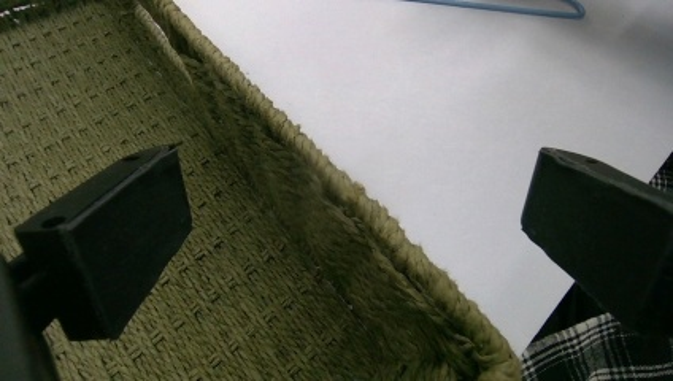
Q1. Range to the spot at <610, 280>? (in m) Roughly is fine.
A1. That's 0.07 meters.

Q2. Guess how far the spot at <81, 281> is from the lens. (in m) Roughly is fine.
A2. Its depth is about 0.06 meters.

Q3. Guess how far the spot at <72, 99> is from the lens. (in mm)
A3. It's about 242 millimeters away.

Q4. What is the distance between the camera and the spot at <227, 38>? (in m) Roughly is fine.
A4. It's about 0.29 meters away.

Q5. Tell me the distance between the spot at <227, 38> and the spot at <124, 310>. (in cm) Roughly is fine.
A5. Roughly 27 centimeters in a straight line.

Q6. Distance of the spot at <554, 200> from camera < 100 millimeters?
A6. Yes.

